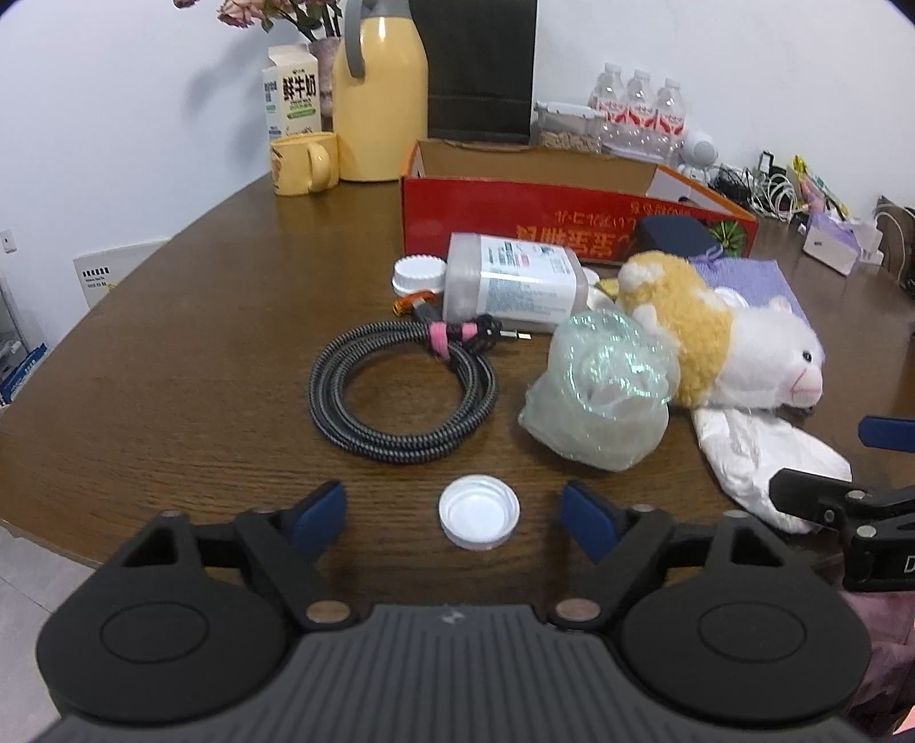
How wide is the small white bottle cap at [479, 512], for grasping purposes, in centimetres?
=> 3.1 centimetres.
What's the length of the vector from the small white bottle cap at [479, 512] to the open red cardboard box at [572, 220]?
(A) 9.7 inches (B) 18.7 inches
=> A
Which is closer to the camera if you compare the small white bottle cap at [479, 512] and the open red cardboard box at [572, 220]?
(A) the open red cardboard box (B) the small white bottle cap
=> B
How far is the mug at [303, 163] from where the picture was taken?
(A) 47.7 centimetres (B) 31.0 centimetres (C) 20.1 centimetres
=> A
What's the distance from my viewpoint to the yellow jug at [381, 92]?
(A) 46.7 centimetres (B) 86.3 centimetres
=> A
